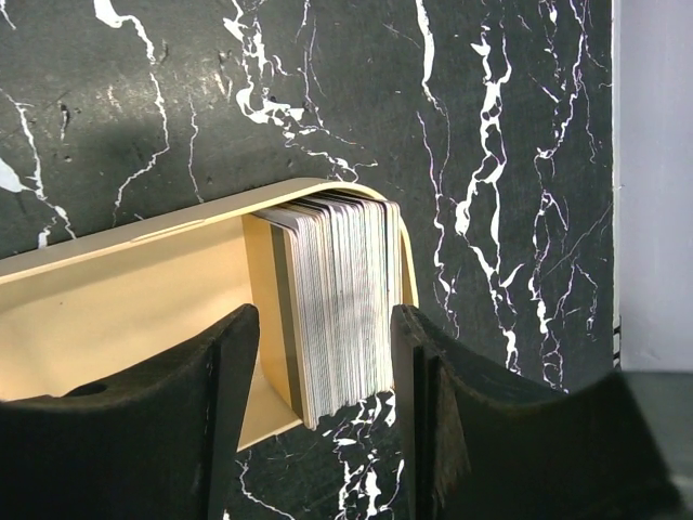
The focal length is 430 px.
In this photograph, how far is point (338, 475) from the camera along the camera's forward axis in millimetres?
268

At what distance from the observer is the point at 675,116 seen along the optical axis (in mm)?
302

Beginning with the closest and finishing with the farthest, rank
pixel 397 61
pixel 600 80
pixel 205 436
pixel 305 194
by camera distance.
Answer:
pixel 205 436
pixel 305 194
pixel 397 61
pixel 600 80

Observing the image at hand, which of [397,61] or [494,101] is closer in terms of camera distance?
[397,61]

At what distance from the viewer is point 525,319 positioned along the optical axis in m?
0.309

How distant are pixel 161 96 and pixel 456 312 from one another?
8.10 inches

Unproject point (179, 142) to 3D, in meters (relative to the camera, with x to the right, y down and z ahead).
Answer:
(-0.072, -0.052, 0.180)

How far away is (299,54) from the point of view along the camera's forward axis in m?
0.193

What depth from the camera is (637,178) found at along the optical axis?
325 millimetres

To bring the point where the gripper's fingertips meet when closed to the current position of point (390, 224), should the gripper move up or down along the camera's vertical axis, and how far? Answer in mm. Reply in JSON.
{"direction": "up", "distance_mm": 32}

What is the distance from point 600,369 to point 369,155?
0.300 m

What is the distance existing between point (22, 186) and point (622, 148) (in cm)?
36.2

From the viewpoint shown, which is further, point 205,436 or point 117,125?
point 117,125

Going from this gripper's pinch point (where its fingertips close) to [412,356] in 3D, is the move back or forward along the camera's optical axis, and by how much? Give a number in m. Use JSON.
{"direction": "back", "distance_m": 0.036}

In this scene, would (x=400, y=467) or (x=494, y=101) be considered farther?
(x=400, y=467)

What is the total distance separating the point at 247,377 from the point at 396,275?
0.242ft

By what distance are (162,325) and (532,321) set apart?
251 millimetres

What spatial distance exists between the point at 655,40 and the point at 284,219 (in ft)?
0.988

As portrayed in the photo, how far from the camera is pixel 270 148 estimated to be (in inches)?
7.79

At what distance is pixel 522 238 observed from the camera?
28.6 cm

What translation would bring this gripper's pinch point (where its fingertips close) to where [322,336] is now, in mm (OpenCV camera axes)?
(-2, 12, 18)

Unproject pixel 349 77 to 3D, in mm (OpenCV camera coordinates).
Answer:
(1, -90, 206)

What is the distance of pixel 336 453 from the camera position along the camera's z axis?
26.3 centimetres

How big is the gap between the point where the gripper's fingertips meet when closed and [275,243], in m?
0.036

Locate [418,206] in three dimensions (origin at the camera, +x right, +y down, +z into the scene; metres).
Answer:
(0.040, -0.033, 0.243)

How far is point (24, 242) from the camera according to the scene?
6.50 inches

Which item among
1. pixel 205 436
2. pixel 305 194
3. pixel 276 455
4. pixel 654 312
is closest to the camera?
pixel 205 436
